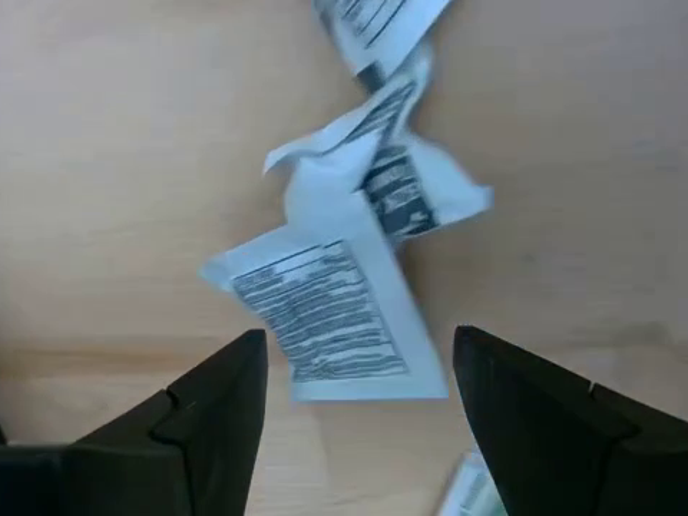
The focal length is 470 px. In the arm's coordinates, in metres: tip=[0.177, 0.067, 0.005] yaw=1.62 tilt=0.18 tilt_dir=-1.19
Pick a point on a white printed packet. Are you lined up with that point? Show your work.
White printed packet: at (420, 191)
Going straight down, the gripper lands at: (359, 335)
Offset right in the picture ≈ 0.012 m
Offset up in the picture ≈ 0.036 m
Picture right, in the arm's axes = (cos(yaw), sin(yaw)) = (cos(1.62), sin(1.62)) = (-0.049, 0.999)
Picture up, in the arm's axes = (-sin(yaw), cos(yaw)) = (-0.999, -0.049)
Move = offset right · picture right + offset up · picture up = 0.012 · (-0.049, 0.999) + 0.036 · (-0.999, -0.049) = (-0.037, 0.010) m
New position = tip + move = (0.177, 0.067) + (-0.037, 0.010) = (0.140, 0.077) m
Distance to move = √((-0.037)² + 0.010²) = 0.038 m
Lined up (within 0.02 m)? 0.038 ≥ 0.02, so no
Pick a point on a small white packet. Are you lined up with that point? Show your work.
Small white packet: at (478, 489)
Going straight down, the gripper lands at: (359, 335)
Offset right in the picture ≈ 0.036 m
Offset up in the picture ≈ -0.055 m
Picture right, in the arm's axes = (cos(yaw), sin(yaw)) = (cos(1.62), sin(1.62)) = (-0.049, 0.999)
Picture up, in the arm's axes = (-sin(yaw), cos(yaw)) = (-0.999, -0.049)
Move = offset right · picture right + offset up · picture up = 0.036 · (-0.049, 0.999) + (-0.055) · (-0.999, -0.049) = (0.053, 0.039) m
New position = tip + move = (0.177, 0.067) + (0.053, 0.039) = (0.230, 0.106) m
Distance to move = √(0.053² + 0.039²) = 0.066 m
Lined up (within 0.02 m)? 0.066 ≥ 0.02, so no
